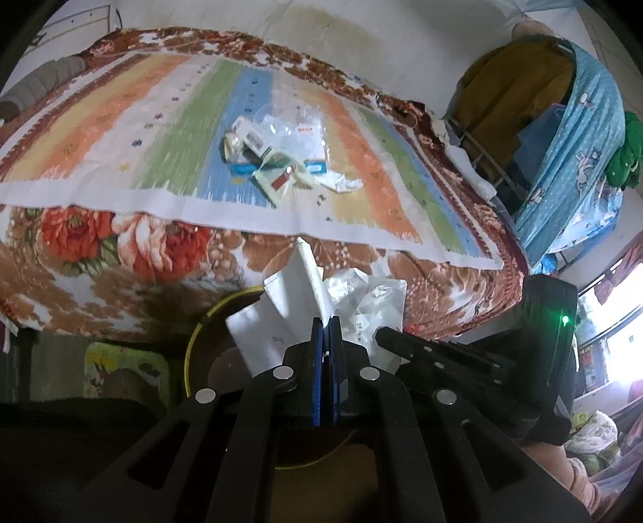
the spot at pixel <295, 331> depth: 14.6 cm
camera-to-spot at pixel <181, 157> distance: 31.1 cm
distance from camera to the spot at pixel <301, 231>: 33.6 cm
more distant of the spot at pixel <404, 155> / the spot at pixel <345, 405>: the spot at pixel <404, 155>
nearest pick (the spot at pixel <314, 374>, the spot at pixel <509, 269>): the spot at pixel <314, 374>
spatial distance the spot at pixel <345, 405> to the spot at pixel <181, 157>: 39.7 cm
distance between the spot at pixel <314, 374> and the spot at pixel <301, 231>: 27.3 cm
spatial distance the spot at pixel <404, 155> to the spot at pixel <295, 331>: 83.4 cm
